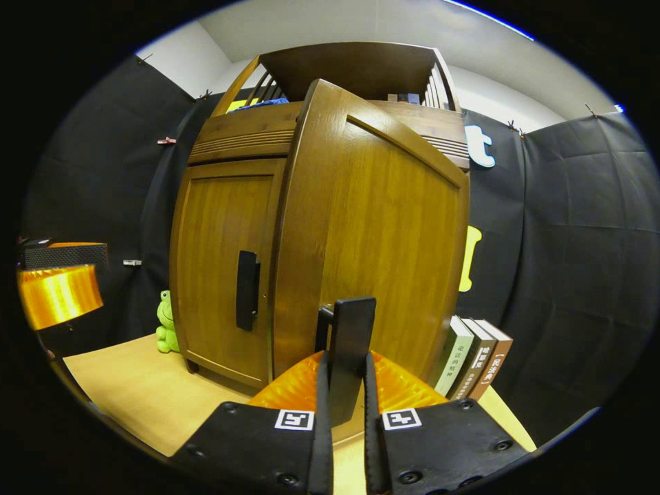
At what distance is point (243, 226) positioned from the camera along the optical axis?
1.201 feet

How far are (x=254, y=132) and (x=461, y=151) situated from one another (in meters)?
0.387

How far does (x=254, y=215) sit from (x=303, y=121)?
0.887 ft

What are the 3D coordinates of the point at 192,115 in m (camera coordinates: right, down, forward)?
(-0.816, -0.869, 0.876)

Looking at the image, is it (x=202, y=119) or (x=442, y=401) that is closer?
(x=442, y=401)

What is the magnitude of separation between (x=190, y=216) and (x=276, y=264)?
0.379m

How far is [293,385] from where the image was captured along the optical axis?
3.46 inches

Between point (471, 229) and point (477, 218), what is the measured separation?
6.2 cm

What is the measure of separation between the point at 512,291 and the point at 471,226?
1.498 ft

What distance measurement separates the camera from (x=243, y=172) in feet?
1.198

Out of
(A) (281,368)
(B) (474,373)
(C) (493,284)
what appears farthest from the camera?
(C) (493,284)

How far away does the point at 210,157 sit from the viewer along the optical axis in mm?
381

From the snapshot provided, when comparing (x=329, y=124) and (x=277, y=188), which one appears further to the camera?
(x=277, y=188)

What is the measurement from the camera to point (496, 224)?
0.803 m

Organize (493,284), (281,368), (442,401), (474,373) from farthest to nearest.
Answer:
(493,284) > (474,373) > (281,368) > (442,401)

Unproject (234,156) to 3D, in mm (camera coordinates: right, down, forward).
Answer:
(-190, -202, 370)

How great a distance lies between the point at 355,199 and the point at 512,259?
1.080 metres

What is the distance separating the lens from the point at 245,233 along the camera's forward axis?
0.366 m

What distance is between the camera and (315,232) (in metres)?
0.134

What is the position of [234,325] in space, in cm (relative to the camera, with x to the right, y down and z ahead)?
(-18.8, 16.9, 37.4)

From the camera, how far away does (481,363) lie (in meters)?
0.346

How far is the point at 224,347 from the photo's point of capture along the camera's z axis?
0.383 meters
